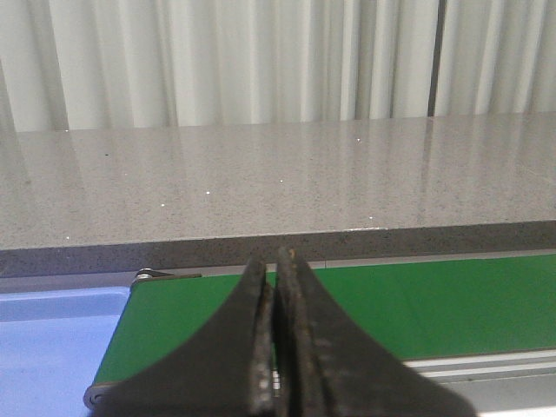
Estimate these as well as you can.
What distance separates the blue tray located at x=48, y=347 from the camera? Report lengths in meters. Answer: 0.501 m
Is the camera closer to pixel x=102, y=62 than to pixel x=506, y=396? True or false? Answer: false
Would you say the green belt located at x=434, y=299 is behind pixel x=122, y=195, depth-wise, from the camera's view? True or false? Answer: false
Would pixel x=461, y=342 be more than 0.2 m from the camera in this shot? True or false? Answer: true
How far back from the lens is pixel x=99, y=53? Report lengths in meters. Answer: 1.091 m
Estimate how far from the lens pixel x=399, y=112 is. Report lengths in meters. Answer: 1.202 m
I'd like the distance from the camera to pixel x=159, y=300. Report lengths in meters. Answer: 0.461 m
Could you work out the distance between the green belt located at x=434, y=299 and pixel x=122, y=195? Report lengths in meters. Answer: 0.492 m
